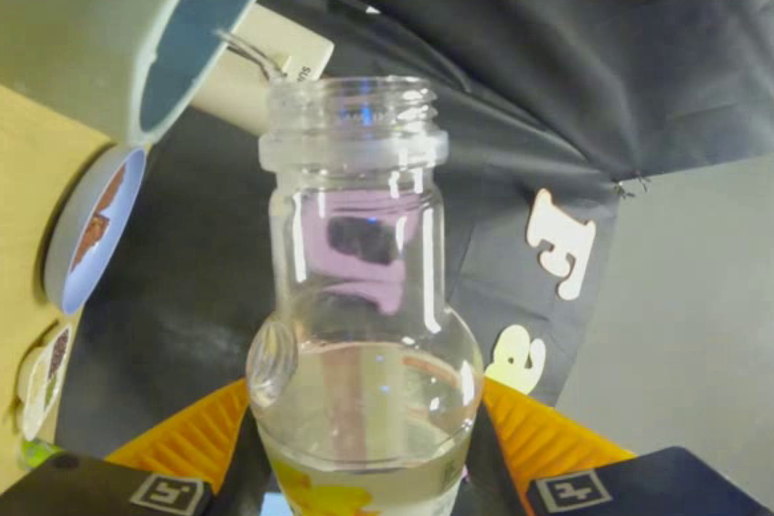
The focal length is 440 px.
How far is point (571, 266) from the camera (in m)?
1.301
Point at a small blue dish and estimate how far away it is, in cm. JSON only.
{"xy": [67, 265], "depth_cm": 26.6}
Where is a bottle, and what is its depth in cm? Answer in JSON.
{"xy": [362, 358], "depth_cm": 9.2}
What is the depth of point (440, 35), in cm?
100.8
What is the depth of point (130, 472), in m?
0.066
